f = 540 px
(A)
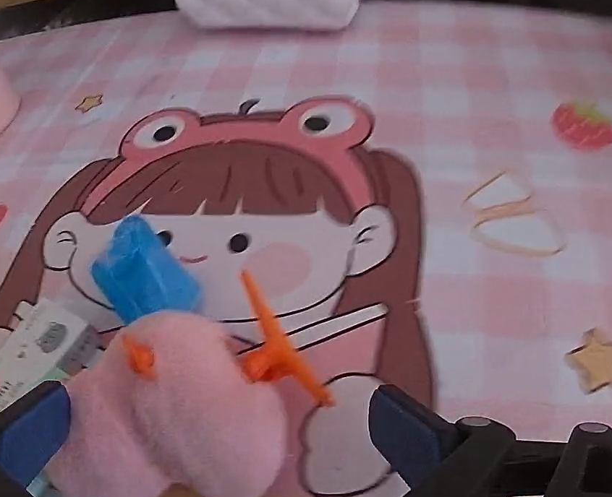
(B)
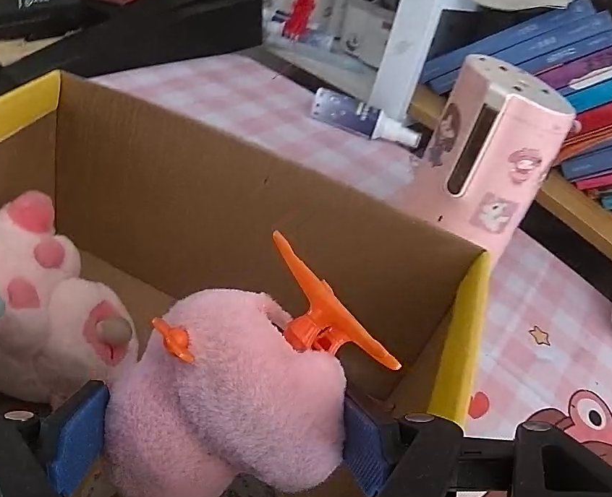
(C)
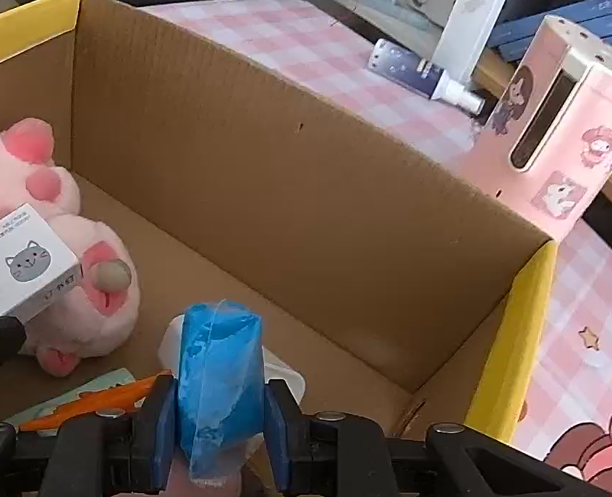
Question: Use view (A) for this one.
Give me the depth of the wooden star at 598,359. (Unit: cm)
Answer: 17.9 centimeters

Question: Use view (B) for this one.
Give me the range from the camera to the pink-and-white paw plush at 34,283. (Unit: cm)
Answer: 20.7 centimeters

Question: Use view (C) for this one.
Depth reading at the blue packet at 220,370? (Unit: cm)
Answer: 12.7 centimeters

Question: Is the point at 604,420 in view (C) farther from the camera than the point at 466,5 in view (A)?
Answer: no

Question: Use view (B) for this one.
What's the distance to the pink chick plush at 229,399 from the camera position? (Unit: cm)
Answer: 11.7 centimeters

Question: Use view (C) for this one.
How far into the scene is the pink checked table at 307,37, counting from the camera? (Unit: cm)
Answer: 52.6 centimeters

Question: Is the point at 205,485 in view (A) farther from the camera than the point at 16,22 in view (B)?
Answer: no

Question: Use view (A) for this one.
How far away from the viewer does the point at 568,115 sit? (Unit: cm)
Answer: 26.7 centimeters

